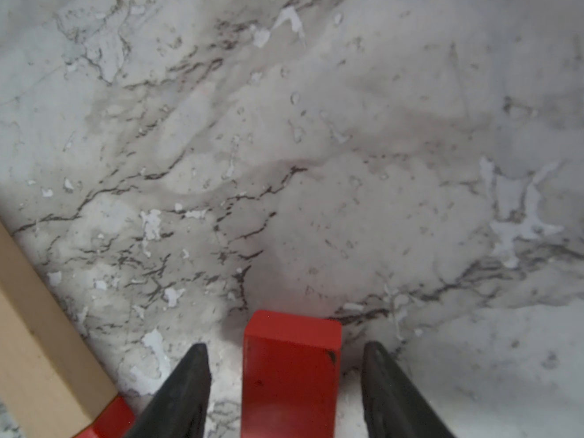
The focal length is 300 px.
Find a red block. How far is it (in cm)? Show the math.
Location: (291, 345)
Endpoints: (242, 385), (337, 388)
Apparent size = √((337 - 242)² + (388 - 385)²) = 95 px
Real size ≈ 2.8 cm
Depth = focal length · real size / apparent size = 300 · 2.8 / 95 = 8.8 cm
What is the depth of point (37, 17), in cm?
10.6
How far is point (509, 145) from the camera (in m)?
0.085
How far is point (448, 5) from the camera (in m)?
0.084
